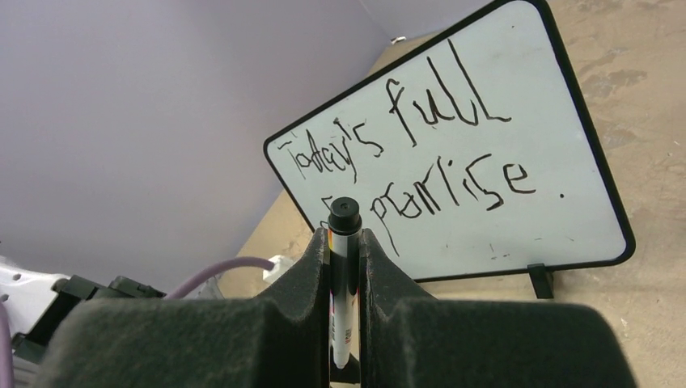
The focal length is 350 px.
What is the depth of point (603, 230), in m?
0.25
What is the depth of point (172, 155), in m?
0.71
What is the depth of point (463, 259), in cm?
33.5
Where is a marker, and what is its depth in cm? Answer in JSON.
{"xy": [344, 218], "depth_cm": 10.8}
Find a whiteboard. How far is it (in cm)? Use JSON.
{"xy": [455, 143], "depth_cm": 28.2}
